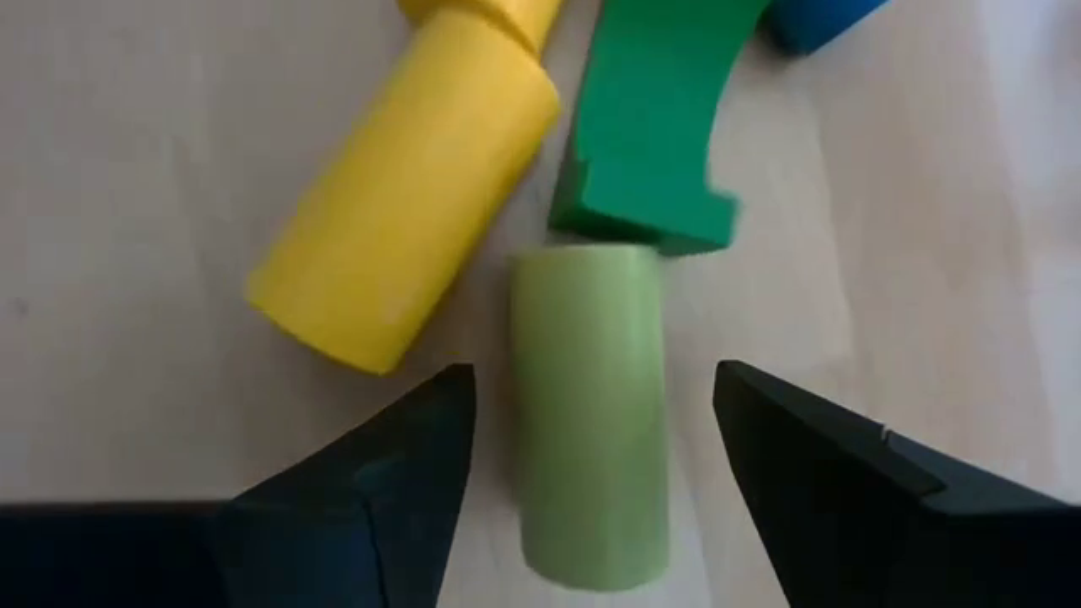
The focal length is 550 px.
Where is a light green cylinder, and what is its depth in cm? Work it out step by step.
Position in the image: (586, 338)
Edges: (520, 420), (663, 415)
Apparent size = √((663 - 520)² + (420 - 415)²) = 143 px
True size ≈ 2.6 cm
Depth = focal length × true size / apparent size = 550 × 2.6 / 143 = 10.0 cm
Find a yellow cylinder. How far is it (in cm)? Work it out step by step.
Position in the image: (350, 281)
Edges: (309, 343), (511, 37)
Apparent size = √((511 - 309)² + (343 - 37)²) = 367 px
True size ≈ 6.0 cm
Depth = focal length × true size / apparent size = 550 × 6.0 / 367 = 9.0 cm
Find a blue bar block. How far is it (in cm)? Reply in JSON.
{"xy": [808, 26], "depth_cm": 11.1}
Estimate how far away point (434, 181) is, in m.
0.091
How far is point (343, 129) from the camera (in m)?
0.116
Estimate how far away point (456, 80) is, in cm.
9.1
